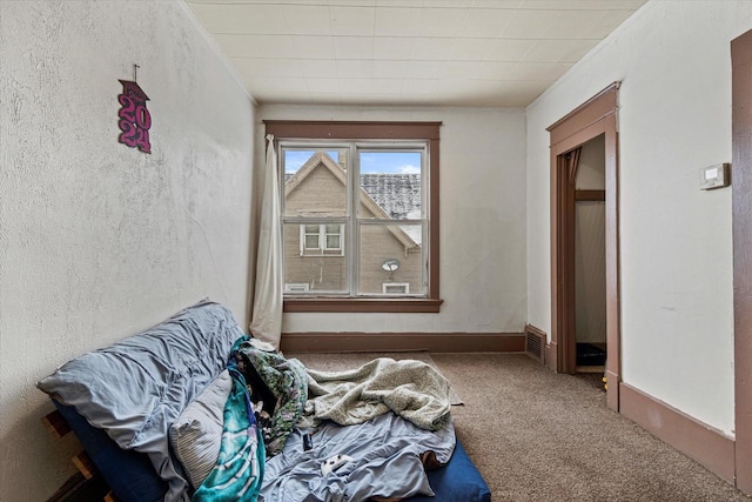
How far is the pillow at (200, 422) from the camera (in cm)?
121.2
